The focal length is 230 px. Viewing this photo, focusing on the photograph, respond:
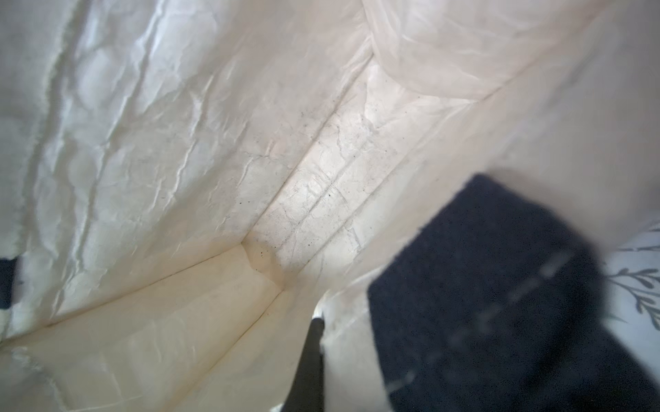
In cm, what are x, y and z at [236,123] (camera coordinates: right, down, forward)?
(-7.5, -6.1, 19.1)

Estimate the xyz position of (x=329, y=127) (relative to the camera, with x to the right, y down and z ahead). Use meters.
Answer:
(0.002, -0.077, 0.256)

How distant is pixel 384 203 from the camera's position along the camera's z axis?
0.248 meters

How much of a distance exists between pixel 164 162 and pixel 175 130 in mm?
25

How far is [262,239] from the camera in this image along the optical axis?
1.045 feet

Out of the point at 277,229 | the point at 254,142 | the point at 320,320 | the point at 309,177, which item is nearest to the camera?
the point at 320,320

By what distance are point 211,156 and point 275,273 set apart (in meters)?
0.182

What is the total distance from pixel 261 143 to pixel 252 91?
0.054 m

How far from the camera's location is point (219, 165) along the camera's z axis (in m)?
0.211

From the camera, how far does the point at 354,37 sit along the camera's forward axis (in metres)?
0.199

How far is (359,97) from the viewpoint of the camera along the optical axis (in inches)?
9.34

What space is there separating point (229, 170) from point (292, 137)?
70 millimetres

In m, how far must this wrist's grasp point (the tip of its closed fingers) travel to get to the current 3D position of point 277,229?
0.225

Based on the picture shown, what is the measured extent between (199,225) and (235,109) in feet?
0.455

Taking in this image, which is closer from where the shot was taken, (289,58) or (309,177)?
(289,58)

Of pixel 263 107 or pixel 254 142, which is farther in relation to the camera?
pixel 254 142

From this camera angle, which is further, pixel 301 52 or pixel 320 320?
pixel 301 52

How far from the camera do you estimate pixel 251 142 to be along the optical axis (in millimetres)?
219

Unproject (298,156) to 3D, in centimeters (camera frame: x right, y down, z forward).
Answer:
(-3.1, -4.7, 25.7)

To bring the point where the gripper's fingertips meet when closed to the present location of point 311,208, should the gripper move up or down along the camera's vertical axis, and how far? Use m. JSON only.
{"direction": "up", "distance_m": 0.042}

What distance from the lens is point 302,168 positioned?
0.277 metres

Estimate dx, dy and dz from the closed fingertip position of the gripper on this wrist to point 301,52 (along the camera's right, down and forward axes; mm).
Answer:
(-21, -162, 89)

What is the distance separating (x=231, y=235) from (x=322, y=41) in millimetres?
233

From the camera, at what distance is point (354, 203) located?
273 mm

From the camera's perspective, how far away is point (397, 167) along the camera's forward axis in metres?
0.245

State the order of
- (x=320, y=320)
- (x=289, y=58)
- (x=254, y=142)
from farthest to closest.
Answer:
(x=254, y=142) > (x=289, y=58) > (x=320, y=320)
